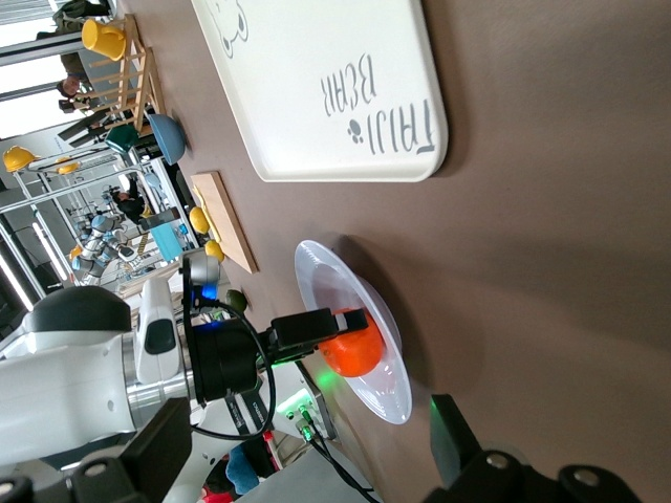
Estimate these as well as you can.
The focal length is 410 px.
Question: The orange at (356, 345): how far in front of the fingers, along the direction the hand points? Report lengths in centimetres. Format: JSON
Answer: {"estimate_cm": 24}

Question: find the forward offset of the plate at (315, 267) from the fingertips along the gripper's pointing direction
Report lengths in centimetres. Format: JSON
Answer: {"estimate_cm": 30}

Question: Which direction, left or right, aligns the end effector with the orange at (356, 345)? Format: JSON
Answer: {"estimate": "right"}

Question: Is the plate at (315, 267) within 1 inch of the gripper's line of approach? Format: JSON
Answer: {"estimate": true}

